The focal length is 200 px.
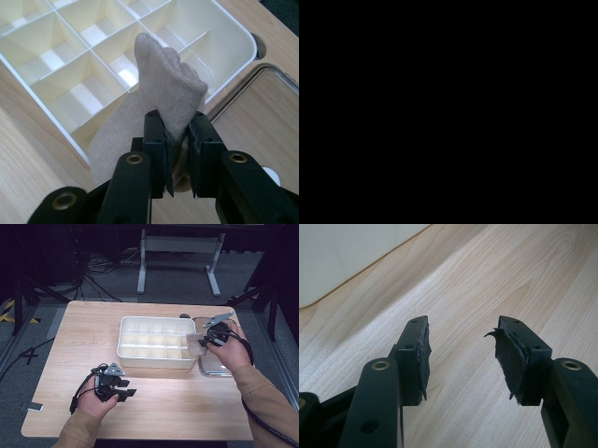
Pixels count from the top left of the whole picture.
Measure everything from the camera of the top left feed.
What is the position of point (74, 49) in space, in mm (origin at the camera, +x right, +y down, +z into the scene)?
(-91, -75, 249)

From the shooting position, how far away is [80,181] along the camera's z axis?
0.685 feet

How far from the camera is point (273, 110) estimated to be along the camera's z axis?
10.56 inches

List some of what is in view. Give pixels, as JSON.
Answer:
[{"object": "beige sock", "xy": [159, 106]}]

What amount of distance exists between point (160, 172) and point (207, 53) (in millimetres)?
225

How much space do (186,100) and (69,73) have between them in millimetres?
162

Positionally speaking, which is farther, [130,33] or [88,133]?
[130,33]

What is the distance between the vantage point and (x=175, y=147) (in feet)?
0.299

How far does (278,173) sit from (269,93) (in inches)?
4.18

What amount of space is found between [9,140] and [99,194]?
19.5cm

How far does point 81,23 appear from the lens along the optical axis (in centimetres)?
25.2

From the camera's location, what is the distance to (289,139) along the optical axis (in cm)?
25.8

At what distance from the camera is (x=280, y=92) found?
0.916 feet

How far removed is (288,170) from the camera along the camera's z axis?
24.4 cm

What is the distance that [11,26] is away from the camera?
249 mm

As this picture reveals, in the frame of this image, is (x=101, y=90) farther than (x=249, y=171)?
Yes

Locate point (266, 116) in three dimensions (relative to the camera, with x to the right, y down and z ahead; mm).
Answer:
(156, 6, 264)

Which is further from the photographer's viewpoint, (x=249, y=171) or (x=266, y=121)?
(x=266, y=121)
